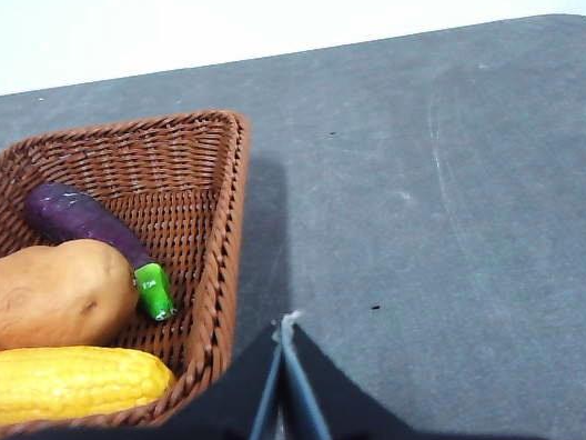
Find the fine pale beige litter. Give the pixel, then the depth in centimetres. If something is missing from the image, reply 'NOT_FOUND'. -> NOT_FOUND
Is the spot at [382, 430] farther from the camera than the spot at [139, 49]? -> no
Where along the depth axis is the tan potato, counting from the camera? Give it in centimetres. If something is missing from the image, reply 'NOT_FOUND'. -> approx. 23.2 cm
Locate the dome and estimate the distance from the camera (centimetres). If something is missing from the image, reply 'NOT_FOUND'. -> NOT_FOUND
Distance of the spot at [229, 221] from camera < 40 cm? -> yes
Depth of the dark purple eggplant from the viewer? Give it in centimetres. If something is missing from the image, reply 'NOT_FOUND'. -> approx. 30.6 cm
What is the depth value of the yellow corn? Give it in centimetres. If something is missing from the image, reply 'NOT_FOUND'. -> approx. 21.0 cm
